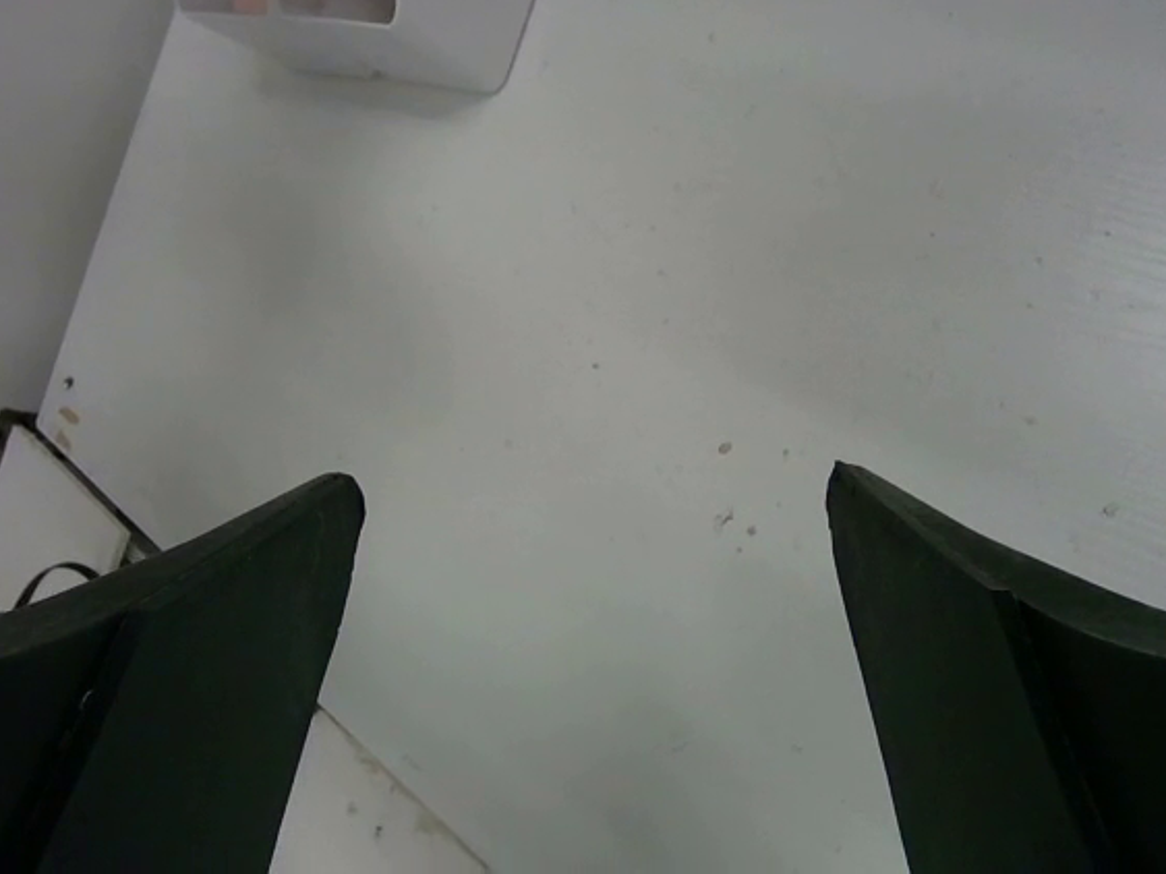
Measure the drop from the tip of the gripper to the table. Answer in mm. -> 163
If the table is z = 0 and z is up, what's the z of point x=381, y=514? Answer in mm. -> 0
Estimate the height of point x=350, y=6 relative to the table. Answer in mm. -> 35
